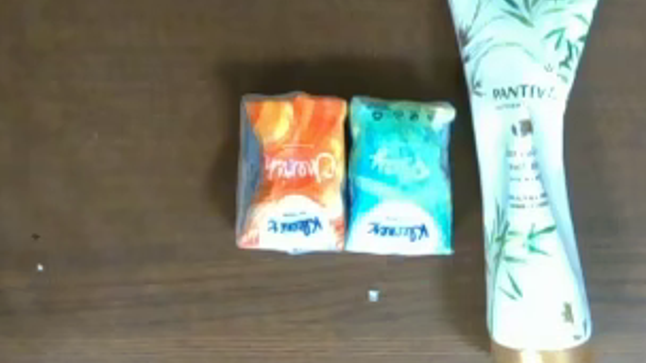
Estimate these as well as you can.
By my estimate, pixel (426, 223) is 33.0 cm from the camera.
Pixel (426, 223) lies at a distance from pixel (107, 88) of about 17.4 cm.
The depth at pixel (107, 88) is 34.9 cm.
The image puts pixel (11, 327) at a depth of 36.3 cm.
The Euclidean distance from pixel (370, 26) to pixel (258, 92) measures 6.7 cm.
